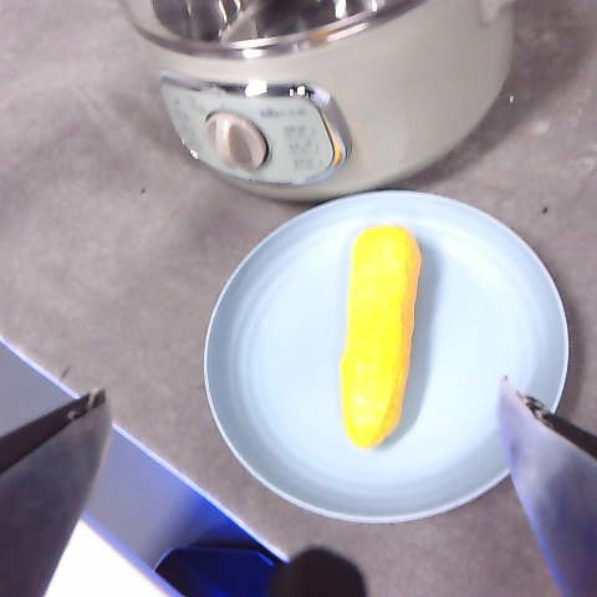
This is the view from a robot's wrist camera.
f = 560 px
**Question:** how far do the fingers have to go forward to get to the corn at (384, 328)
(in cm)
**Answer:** Approximately 15.8 cm.

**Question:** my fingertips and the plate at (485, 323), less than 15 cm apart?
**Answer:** No.

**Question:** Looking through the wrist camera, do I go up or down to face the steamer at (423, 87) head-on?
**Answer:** It's up.

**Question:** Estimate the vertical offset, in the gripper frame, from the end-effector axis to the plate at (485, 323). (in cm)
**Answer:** Move the gripper 5.8 cm down.

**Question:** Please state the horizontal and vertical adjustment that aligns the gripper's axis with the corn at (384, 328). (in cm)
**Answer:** It's 4.2 cm right and 5.2 cm down.

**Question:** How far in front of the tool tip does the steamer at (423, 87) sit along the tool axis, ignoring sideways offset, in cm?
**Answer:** Estimated 21.9 cm.

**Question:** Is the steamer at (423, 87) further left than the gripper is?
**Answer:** No.

